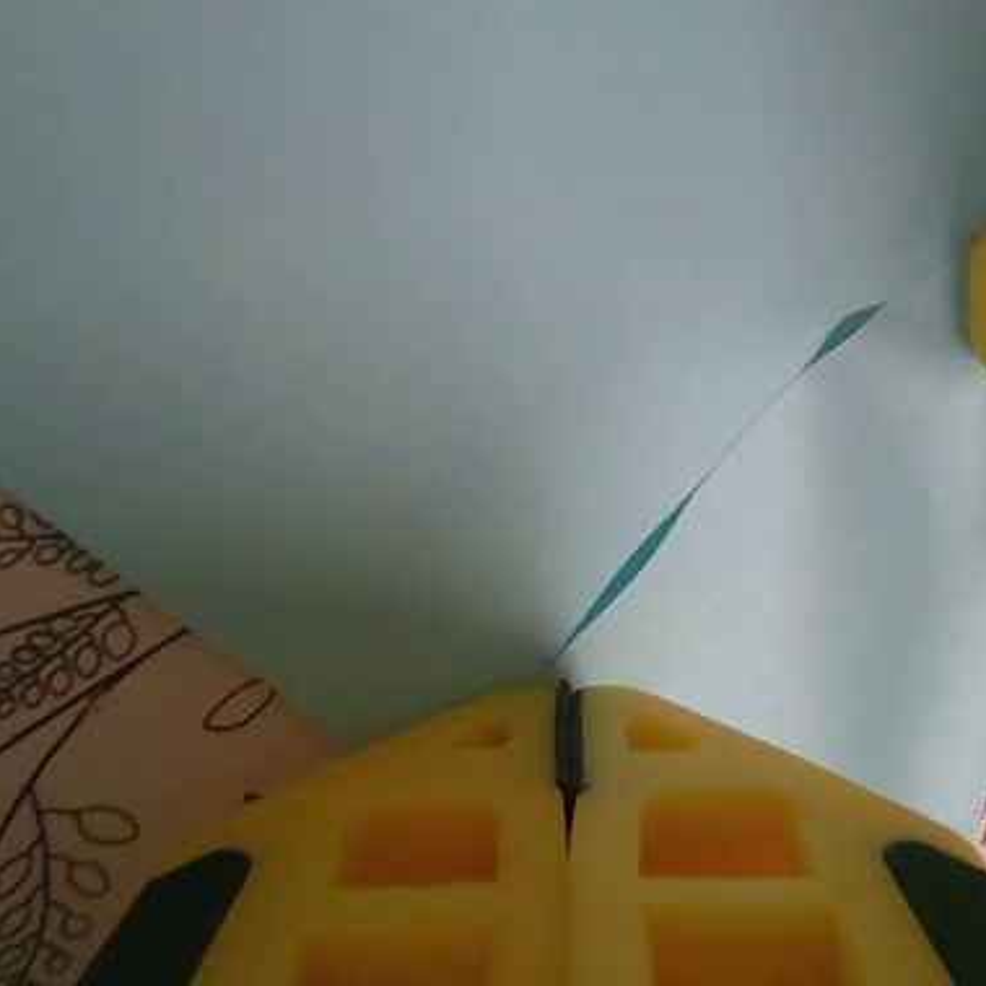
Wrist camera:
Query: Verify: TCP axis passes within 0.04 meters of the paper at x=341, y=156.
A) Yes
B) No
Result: B
